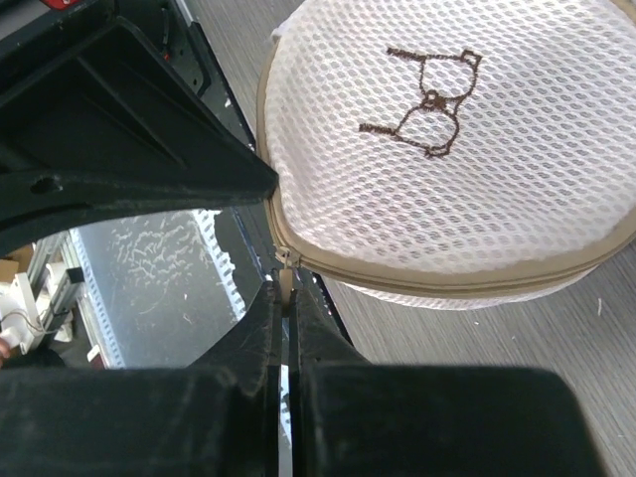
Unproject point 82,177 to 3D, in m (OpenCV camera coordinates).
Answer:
(-0.070, -0.018, 0.125)

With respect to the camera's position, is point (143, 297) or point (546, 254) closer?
point (546, 254)

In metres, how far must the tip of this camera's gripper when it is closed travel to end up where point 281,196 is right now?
0.04

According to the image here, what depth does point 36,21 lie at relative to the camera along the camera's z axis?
11.8cm

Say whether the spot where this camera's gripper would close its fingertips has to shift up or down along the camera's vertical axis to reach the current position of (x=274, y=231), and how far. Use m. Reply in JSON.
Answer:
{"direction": "up", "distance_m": 0.023}

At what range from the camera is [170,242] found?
52.6 cm

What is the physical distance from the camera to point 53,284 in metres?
0.79

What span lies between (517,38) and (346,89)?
0.07 m

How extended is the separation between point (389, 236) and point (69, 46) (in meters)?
0.12

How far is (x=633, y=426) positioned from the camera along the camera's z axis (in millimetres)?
236

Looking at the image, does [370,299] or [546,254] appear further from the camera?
[370,299]

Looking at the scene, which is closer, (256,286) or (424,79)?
(424,79)

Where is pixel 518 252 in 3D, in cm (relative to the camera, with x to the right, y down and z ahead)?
(6.9, 0.5, 15.3)

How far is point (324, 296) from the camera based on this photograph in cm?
37.3

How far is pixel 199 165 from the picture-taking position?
151mm

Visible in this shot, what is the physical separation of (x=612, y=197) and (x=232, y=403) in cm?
16.7

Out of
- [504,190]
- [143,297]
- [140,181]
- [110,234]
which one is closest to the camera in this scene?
[140,181]

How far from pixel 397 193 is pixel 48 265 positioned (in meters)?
0.86

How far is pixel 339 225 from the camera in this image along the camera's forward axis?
15.8 centimetres

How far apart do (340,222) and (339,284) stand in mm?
206

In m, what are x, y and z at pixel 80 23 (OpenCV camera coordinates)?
(-0.073, -0.066, 0.128)

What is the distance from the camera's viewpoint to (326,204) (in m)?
0.16

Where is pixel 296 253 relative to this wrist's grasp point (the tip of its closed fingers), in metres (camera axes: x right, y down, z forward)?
(0.003, -0.014, 0.006)

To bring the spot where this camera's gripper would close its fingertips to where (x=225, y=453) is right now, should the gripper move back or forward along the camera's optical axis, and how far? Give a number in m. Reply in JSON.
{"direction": "back", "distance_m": 0.113}

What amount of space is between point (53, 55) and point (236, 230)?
0.31 m

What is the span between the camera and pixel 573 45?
176 millimetres

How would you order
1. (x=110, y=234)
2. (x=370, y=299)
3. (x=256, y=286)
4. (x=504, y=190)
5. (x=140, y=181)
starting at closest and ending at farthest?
(x=140, y=181) < (x=504, y=190) < (x=370, y=299) < (x=256, y=286) < (x=110, y=234)
